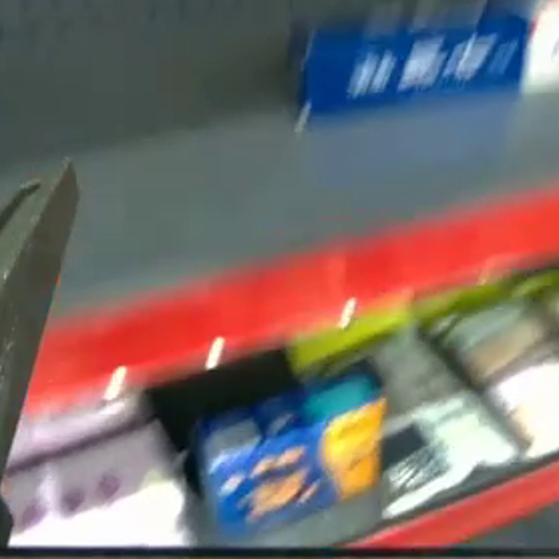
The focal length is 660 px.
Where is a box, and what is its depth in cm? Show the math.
Pixel: (288, 459)
Endpoints: (203, 485), (380, 425)
Apparent size = sqrt((380 - 203)^2 + (485 - 425)^2) = 187 px
Real size ≈ 16.7 cm
Distance from the camera = focal length * real size / apparent size = 660 * 16.7 / 187 = 58.9 cm
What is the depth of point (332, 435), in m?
0.589
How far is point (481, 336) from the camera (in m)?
0.803
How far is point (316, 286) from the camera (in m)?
0.349
